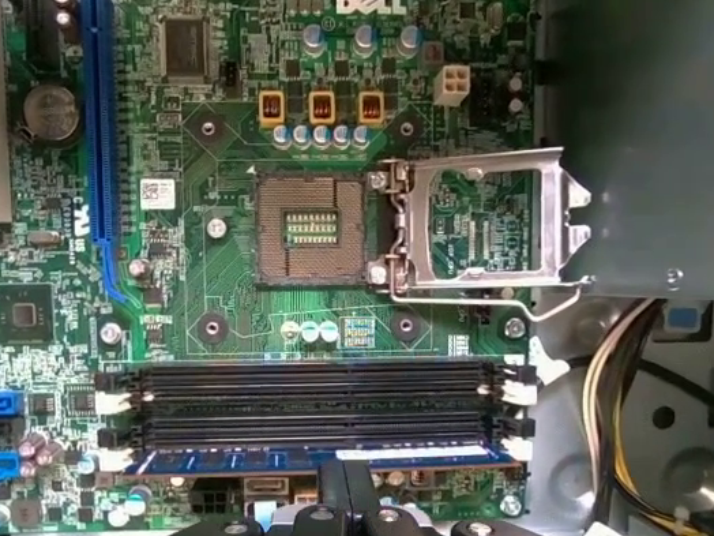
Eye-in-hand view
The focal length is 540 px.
> teleop here, will the processor socket fit between the pads at 0.08 m open?
yes
> Measure the straight-line distance from the processor socket at (312, 229) to the ram at (222, 463). Report lengths in meters. Use a full sentence.
Going straight from the processor socket to the ram covers 0.093 m.
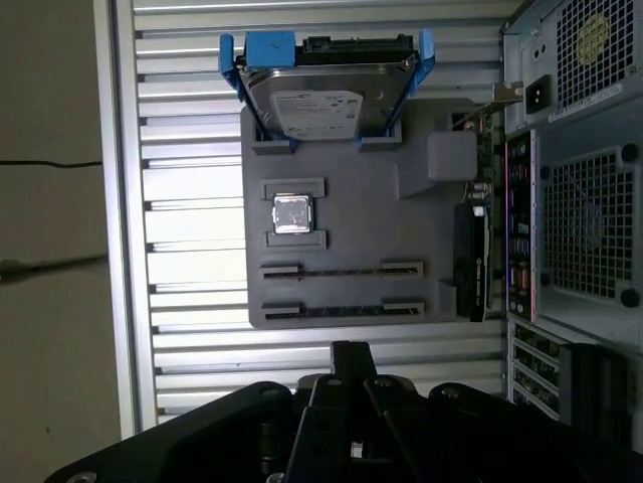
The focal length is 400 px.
> Measure the straight-line distance from the small square silver processor at (292, 213) to the expansion card at (472, 262). Report lengths in meters. Use a full sentence.
Going straight from the small square silver processor to the expansion card covers 0.156 m.
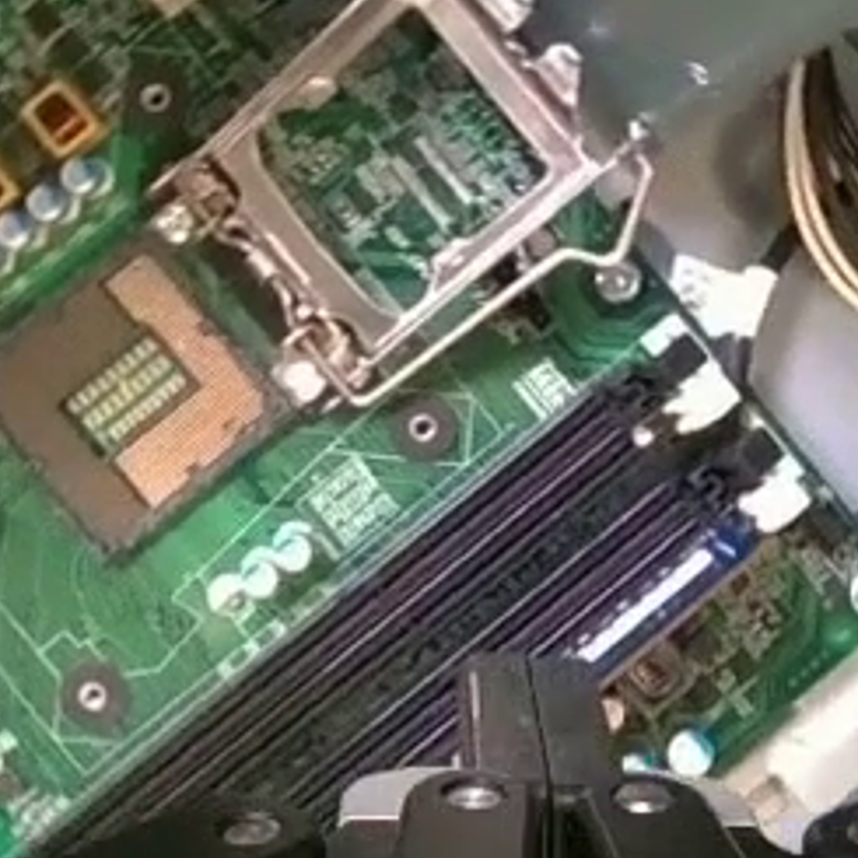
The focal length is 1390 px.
> Measure the straight-line distance from the ram at (670, 590) to the processor socket at (131, 386). Report lengths in meters. Use a full sentence.
Going straight from the ram to the processor socket covers 0.098 m.
